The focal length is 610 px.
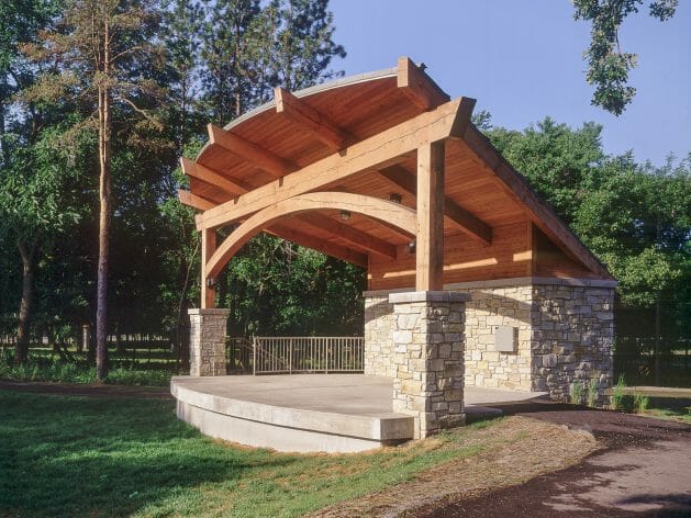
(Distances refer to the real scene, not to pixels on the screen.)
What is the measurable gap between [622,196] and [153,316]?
1759 cm

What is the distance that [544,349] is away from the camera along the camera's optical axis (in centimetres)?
1067

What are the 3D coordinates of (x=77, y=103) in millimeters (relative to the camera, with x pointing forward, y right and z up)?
(19951, -8866, 5141)

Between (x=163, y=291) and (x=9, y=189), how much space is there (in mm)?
6193

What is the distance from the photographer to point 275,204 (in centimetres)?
1155

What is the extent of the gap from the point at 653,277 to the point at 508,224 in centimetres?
912

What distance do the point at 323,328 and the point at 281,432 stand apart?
12323 millimetres

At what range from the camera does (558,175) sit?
2231 cm

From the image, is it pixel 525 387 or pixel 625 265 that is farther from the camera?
pixel 625 265

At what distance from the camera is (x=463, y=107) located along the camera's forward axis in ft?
24.0

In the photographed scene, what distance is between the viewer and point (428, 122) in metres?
7.66

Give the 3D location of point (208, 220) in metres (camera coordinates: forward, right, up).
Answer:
(14.47, -3.29, 0.93)

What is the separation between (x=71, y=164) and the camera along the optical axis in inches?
721

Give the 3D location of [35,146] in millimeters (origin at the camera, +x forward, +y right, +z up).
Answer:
(19548, -10046, 3651)

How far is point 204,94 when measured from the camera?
23099 millimetres

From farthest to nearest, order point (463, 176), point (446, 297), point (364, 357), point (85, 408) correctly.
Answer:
1. point (364, 357)
2. point (85, 408)
3. point (463, 176)
4. point (446, 297)

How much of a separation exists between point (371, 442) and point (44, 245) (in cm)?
1631

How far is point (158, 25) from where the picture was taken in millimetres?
19669

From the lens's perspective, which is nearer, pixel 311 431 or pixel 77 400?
pixel 311 431

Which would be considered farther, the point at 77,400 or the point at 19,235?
the point at 19,235

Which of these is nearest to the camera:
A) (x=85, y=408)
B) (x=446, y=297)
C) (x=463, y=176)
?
(x=446, y=297)

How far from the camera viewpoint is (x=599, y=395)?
36.9ft

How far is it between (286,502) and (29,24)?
68.6 ft
